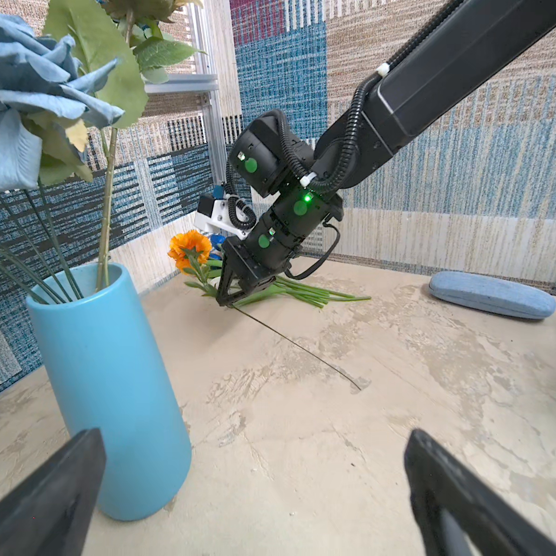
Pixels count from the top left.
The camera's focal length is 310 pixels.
Between the blue vase and the image centre, which has the larger pixel x-coordinate, the object or the centre? -> the centre
To make the centring error on the blue vase worse, should the camera be rotated right or left? -> right
